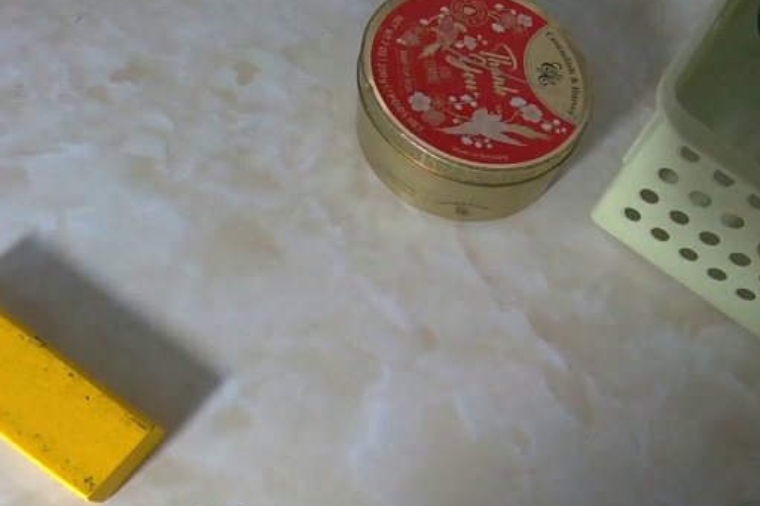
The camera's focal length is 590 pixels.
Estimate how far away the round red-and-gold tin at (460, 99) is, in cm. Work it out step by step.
Physical size ≈ 9.5 cm
Edges: (361, 97), (591, 103)
Apparent size = sqrt((591 - 361)^2 + (103 - 97)^2) = 230 px
Depth = focal length * physical size / apparent size = 590 * 9.5 / 230 = 24.4 cm
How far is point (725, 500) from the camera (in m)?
0.238
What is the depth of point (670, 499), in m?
0.234
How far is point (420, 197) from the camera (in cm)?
24.6
